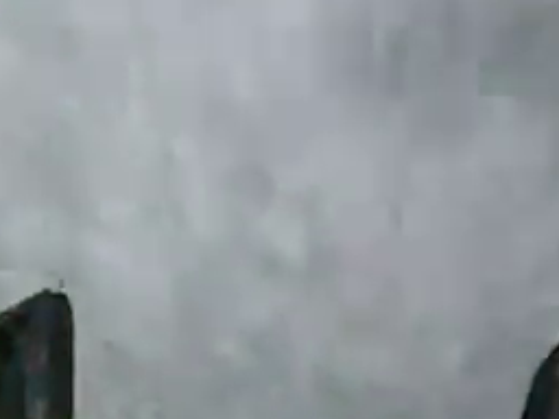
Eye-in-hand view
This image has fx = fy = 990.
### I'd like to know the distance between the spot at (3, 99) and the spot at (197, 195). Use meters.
Approximately 0.045 m.

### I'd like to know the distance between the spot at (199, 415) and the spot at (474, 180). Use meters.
Approximately 0.083 m.

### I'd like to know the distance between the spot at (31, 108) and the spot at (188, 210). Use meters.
Approximately 0.039 m.

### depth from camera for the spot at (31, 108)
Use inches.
Approximately 7.5 in.

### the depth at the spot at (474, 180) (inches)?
Approximately 8.2 in.

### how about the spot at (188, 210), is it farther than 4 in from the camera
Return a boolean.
True

